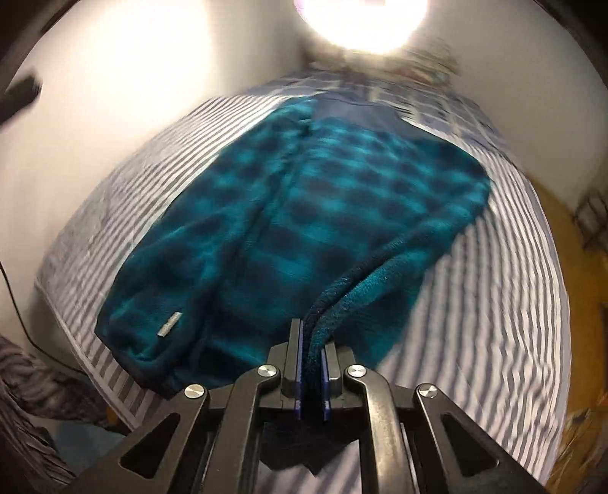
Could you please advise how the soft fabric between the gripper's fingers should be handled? Keep a gentle but steady grip on the fabric and move it slowly so that it doesn't slip or bunch up.
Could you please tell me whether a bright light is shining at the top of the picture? Yes, a bright light is glowing at the top of the picture.
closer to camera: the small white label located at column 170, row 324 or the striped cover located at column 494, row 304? the small white label
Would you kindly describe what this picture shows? A two-fingered gripper holds part of a teal and dark checked garment or cloth that is spread over a striped sheet on a bed-like surface, with a bright light at the far end.
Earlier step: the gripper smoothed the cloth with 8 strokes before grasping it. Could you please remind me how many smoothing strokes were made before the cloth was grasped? 8 strokes
